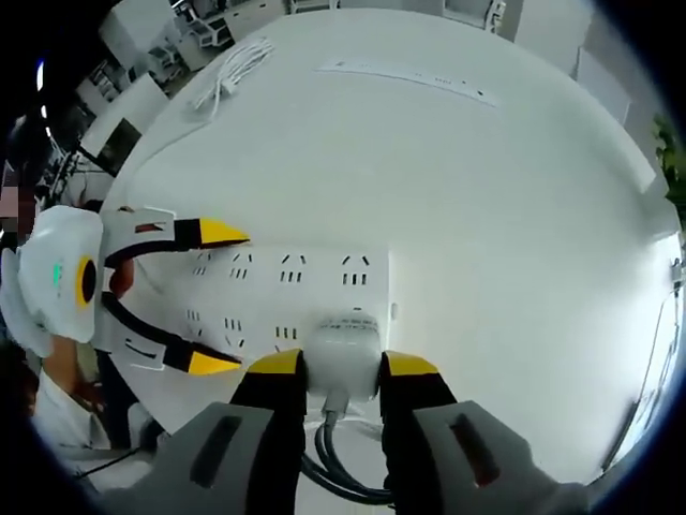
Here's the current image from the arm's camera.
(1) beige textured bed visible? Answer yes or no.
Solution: No
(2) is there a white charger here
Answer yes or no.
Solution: Yes
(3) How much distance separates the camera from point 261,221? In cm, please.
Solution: 21.2cm
